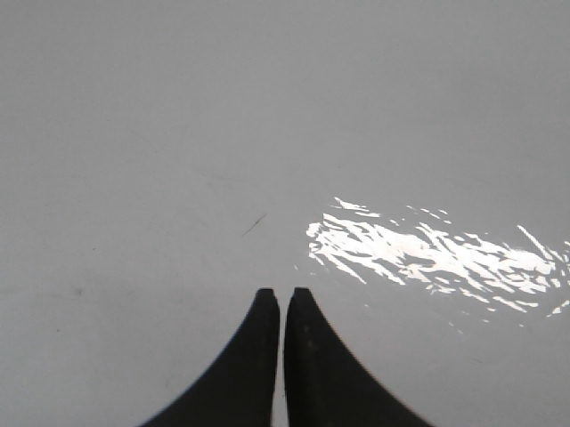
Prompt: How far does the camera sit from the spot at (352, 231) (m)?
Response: Maybe 0.233 m.

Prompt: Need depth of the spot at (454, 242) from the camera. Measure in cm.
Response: Somewhere near 23.1 cm.

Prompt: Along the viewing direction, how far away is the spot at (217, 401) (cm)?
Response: Approximately 6.6 cm.

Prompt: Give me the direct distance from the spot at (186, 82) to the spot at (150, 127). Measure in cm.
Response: It's about 3.9 cm.

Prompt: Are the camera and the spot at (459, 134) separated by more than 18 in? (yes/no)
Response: No.

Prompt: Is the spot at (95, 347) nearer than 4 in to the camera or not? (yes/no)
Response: No.

